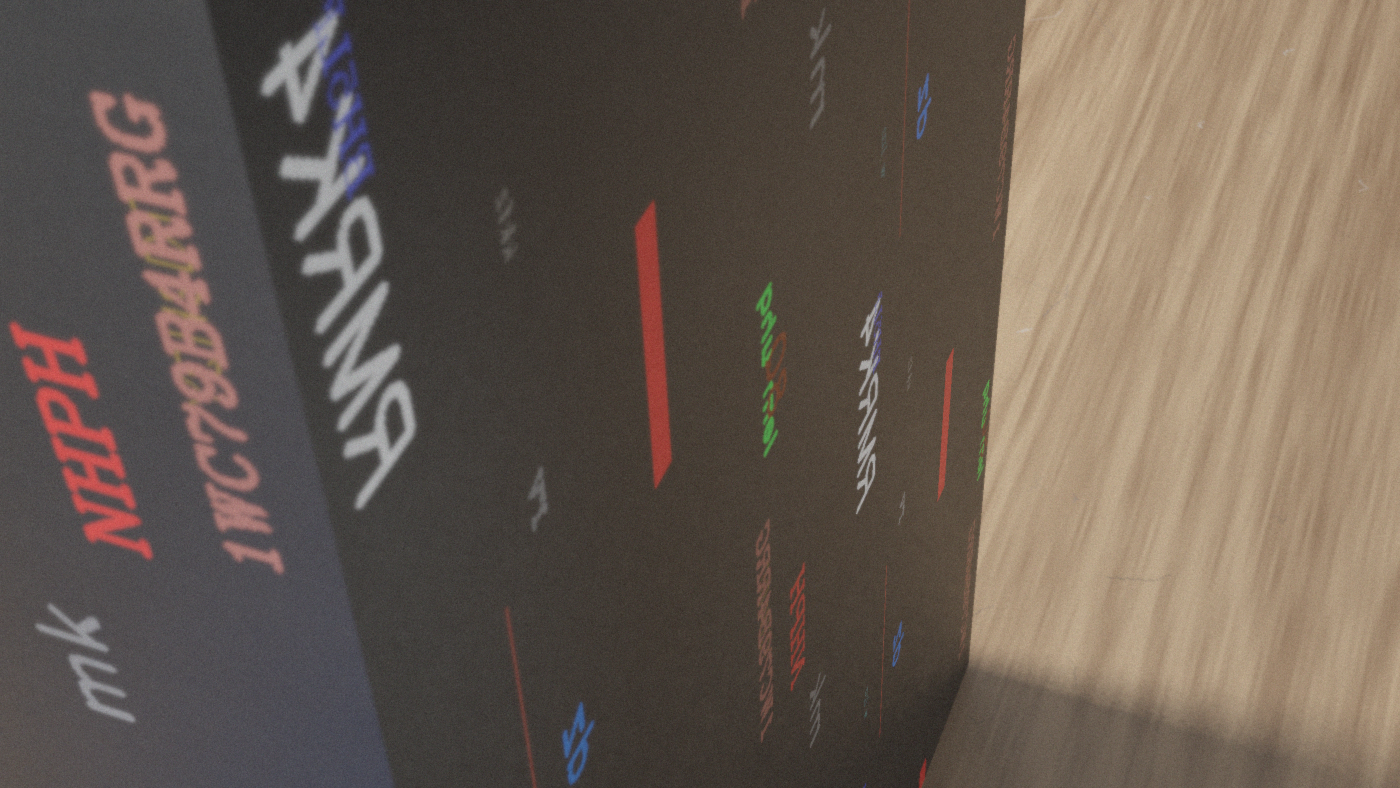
Q1. Depth comparison between the spot at [417, 568] and the spot at [720, 698]: which is farther?
A1. spot at [720, 698]

Q2. In this picture, how far from the camera is the spot at [1004, 718]? I need it in centimetres. Number only.
A2. 40.0

Q3. the depth at the spot at [270, 441]? I need it in centimetres. Number only.
A3. 12.2

Q4. Estimate the camera's range to the spot at [518, 568]. I need it in centimetres. Number only.
A4. 15.8

Q5. Give me the depth of the spot at [210, 43]. I need it in centimetres. Number only.
A5. 10.1

Q6. Please report the distance between the lens and the spot at [163, 517]. I need it in centimetres. Number only.
A6. 13.3

Q7. What is the direct line distance between the spot at [210, 43] and the spot at [270, 441]? I need it in centimetres. Number only.
A7. 3.0

